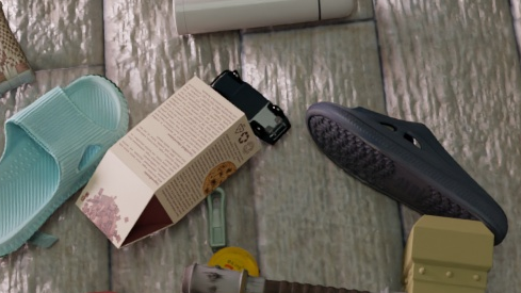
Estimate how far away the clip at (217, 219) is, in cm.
115.6
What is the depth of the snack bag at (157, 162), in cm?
114.7
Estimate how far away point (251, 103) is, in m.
1.178
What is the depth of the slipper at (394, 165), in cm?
111.8
